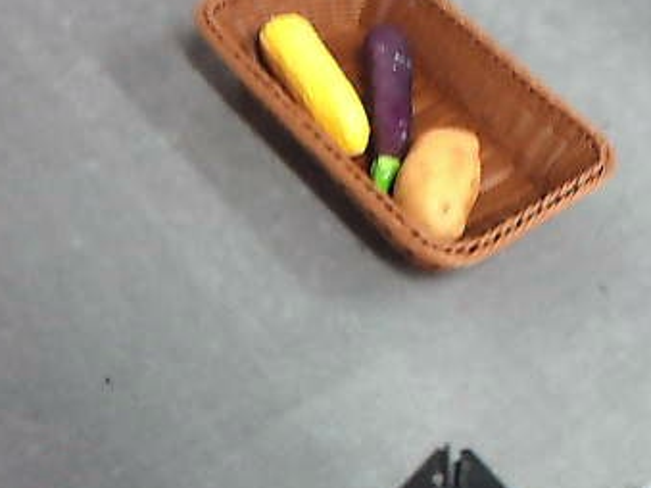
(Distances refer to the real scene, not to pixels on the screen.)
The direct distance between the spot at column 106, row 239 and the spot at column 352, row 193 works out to 16.2 centimetres.
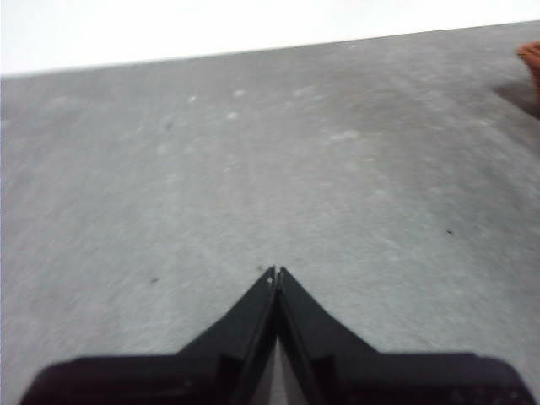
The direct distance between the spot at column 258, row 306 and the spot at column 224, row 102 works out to 43.6 centimetres.
